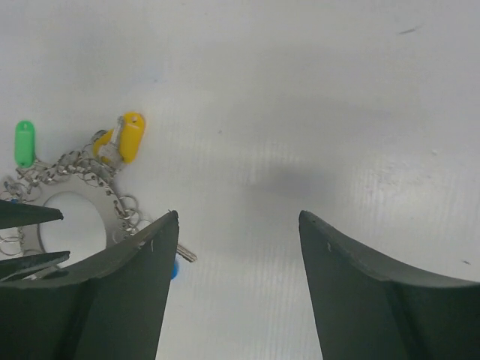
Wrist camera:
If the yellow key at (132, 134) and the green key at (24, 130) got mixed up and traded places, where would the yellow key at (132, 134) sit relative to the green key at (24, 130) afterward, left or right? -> left
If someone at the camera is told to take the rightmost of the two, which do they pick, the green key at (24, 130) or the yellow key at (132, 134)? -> the yellow key
